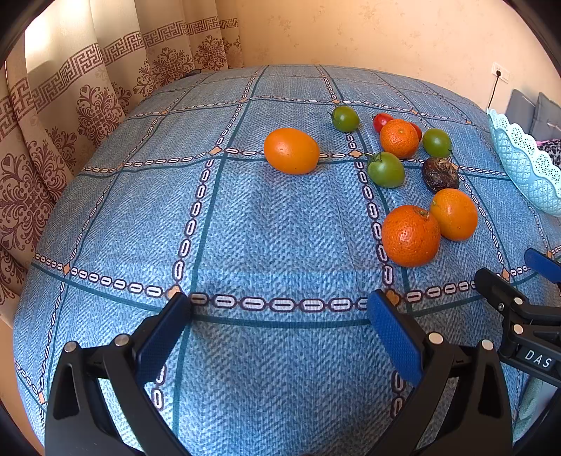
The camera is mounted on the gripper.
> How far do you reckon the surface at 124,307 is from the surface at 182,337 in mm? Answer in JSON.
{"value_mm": 47}
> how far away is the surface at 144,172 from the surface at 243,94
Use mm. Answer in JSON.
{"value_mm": 184}
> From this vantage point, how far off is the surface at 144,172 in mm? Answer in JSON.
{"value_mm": 178}
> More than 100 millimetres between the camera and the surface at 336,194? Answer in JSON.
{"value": true}
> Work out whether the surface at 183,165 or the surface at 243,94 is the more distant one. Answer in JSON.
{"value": "surface at 243,94"}
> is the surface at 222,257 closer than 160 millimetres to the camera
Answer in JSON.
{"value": true}
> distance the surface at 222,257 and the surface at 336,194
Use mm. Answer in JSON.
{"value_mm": 91}
